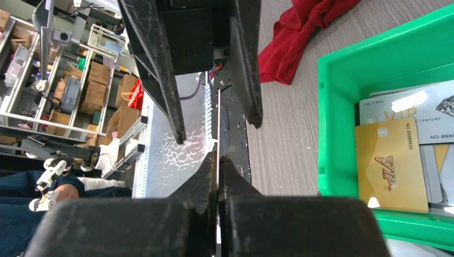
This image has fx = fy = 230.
From the wrist camera view, is the whitish VIP card at column 424, row 104 on the gripper's left side?
No
Where does the gold card at column 388, row 155 sit, left or right, with respect to the gripper?
Right
if the hand moves 7 centimetres straight ahead, does it still fall short of the gold card at column 388, row 155
No
3 centimetres forward along the gripper axis — would that still leave it short of the whitish VIP card at column 424, row 104?
Yes
